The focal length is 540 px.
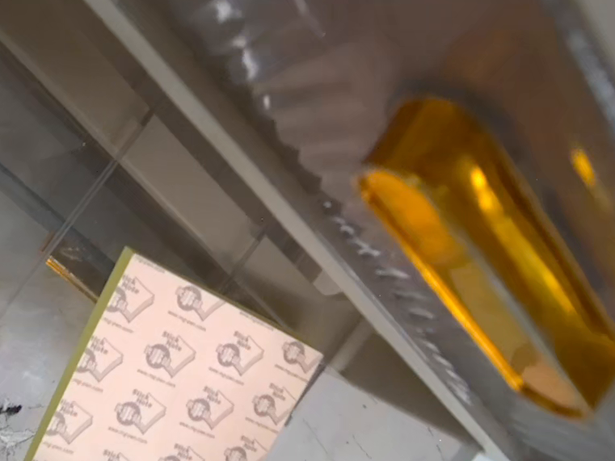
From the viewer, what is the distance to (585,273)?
0.081 m

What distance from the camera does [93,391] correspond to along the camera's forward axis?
6.00 inches

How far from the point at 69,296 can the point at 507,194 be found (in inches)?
8.59

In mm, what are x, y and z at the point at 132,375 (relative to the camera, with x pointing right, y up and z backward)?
(-54, -42, -159)

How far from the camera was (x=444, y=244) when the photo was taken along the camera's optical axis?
2.89 inches

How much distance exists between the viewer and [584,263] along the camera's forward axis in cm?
8.0

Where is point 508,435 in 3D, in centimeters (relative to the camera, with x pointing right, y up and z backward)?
(4.8, -5.0, -15.3)

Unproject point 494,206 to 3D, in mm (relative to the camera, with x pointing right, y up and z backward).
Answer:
(20, 2, -71)

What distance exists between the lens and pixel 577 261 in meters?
0.080

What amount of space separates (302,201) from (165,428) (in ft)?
0.313

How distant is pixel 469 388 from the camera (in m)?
0.144

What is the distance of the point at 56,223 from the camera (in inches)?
9.25

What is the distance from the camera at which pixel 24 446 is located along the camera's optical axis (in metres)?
0.232

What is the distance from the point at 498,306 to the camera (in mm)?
78
